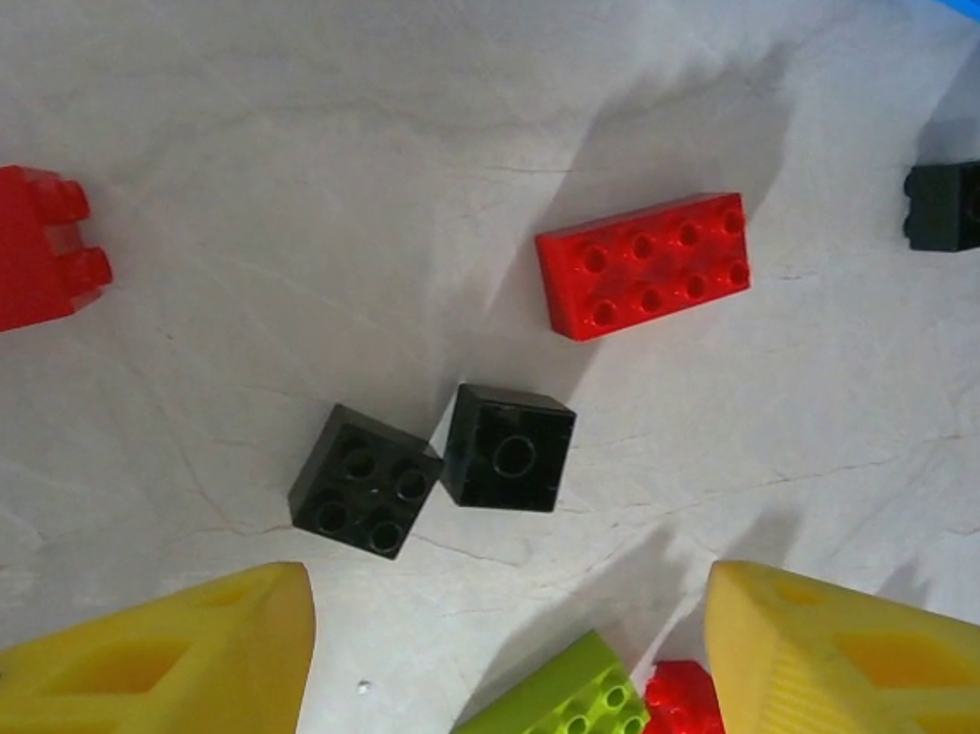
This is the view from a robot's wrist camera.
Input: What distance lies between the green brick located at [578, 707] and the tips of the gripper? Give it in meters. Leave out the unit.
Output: 0.161
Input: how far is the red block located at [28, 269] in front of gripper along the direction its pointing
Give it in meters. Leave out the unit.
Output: 0.062
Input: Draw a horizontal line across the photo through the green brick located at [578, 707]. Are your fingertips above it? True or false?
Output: true
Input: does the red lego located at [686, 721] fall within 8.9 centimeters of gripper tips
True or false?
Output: false
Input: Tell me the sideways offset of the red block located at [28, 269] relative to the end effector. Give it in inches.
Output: 3.9 to the left
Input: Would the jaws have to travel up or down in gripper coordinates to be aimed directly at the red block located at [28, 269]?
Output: up
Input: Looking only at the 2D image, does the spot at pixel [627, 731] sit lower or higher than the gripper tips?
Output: lower
